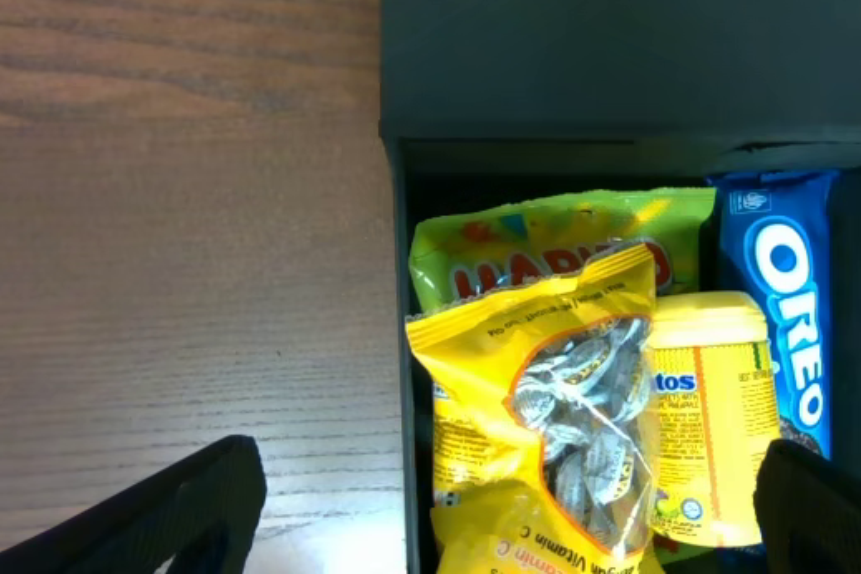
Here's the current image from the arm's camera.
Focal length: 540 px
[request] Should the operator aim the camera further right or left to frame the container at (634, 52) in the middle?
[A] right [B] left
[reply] A
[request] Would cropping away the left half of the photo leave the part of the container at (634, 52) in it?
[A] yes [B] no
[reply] A
